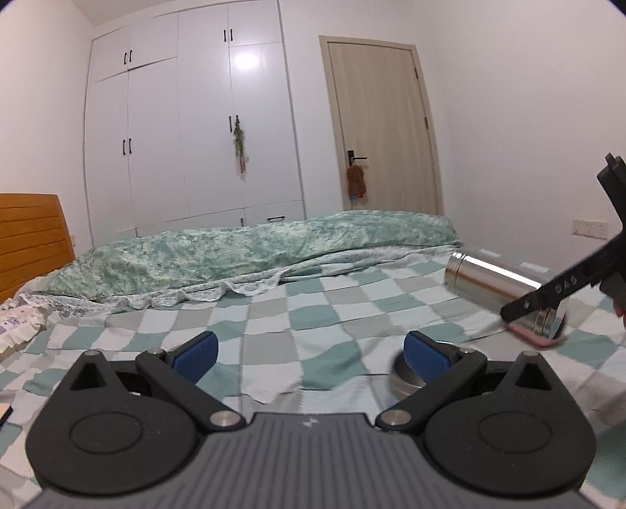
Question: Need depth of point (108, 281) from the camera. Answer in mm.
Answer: 881 millimetres

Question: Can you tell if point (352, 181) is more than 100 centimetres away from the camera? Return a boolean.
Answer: true

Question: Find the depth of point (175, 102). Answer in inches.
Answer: 70.7 inches

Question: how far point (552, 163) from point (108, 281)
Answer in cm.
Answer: 227.2 centimetres

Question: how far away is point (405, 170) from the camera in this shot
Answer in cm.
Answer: 225.5 centimetres

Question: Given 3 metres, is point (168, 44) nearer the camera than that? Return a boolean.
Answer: true

